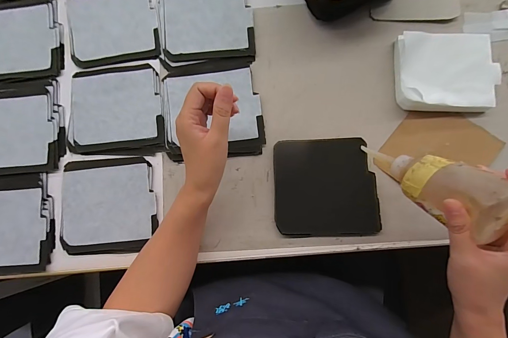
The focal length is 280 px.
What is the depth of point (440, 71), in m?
0.379
